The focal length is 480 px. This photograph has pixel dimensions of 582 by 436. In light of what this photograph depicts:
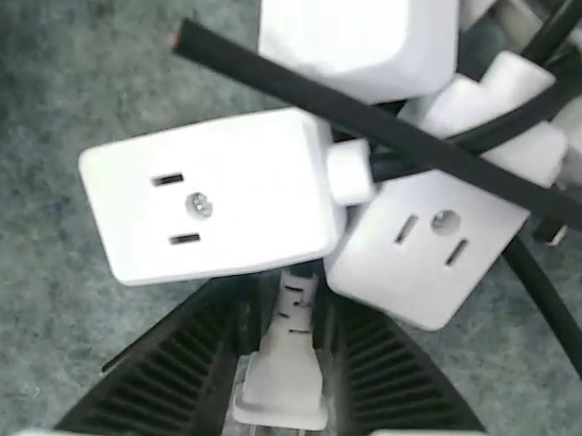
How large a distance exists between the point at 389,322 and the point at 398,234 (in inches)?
0.85

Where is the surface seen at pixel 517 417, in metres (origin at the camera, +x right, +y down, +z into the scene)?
(0.065, 0.057, 0.137)

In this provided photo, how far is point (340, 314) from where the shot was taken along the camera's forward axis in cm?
10.8

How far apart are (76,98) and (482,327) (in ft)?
0.39

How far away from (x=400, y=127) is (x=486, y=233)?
32 millimetres

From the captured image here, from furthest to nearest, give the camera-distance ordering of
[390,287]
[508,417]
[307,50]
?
[508,417], [390,287], [307,50]

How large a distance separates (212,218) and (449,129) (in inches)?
1.90

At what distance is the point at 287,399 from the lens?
0.389 ft

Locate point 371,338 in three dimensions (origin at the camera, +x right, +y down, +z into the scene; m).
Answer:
(0.017, 0.026, 0.102)

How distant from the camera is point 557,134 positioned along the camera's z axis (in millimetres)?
92

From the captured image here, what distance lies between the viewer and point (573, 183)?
4.43 inches

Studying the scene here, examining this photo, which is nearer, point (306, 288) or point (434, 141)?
point (434, 141)

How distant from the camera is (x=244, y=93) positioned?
11.2 cm

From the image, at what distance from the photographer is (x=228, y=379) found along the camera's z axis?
0.11 metres

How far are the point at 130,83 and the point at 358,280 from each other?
68 millimetres

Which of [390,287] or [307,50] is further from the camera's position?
[390,287]

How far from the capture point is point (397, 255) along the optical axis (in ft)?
0.33

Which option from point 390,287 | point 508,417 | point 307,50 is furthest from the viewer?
point 508,417

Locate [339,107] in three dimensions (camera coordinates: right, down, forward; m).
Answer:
(0.008, -0.018, 0.078)

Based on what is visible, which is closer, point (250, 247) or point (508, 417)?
point (250, 247)

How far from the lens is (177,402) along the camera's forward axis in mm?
86

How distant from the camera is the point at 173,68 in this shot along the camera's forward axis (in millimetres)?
110

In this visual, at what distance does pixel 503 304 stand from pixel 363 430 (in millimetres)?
65
